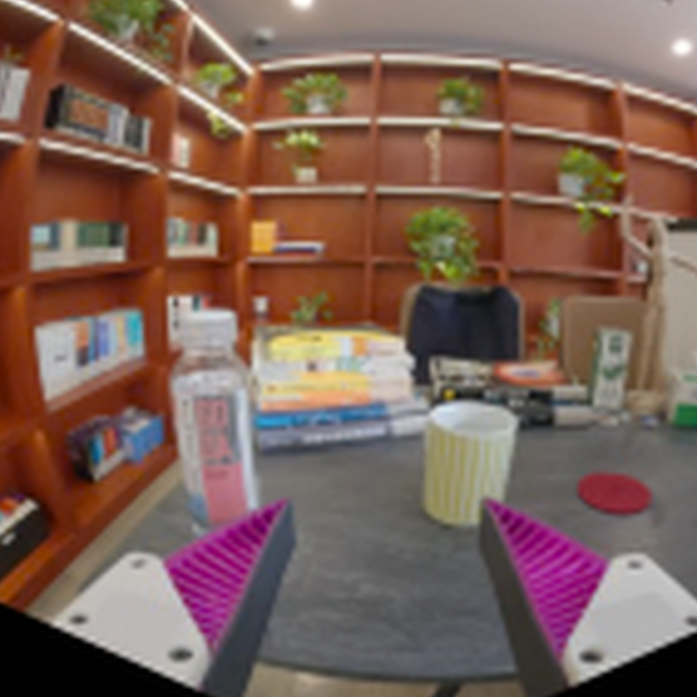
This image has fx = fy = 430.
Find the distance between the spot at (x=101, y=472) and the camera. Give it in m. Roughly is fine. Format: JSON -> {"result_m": 1.6}
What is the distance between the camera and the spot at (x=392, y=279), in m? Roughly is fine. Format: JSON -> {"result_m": 2.7}
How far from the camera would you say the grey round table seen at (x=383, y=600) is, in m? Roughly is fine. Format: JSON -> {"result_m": 0.3}
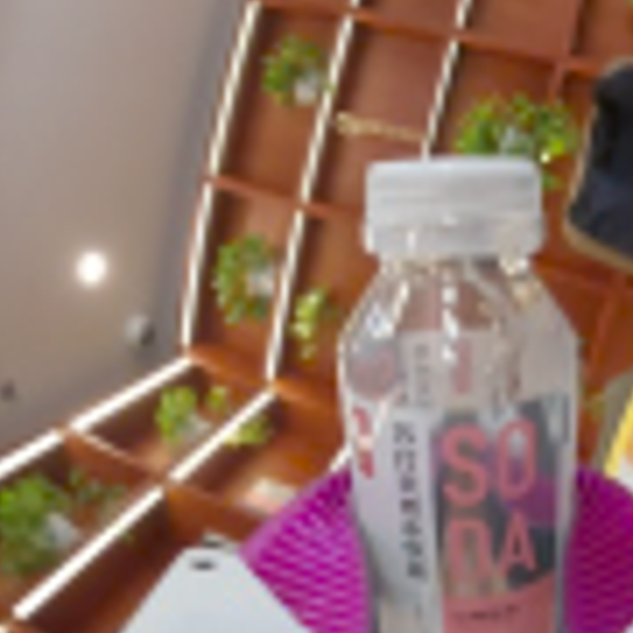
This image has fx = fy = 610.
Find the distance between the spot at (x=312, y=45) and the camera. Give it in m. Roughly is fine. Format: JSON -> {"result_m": 2.4}
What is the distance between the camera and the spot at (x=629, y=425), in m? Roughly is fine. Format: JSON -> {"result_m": 0.4}
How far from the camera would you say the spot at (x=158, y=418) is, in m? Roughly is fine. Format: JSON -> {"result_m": 2.7}
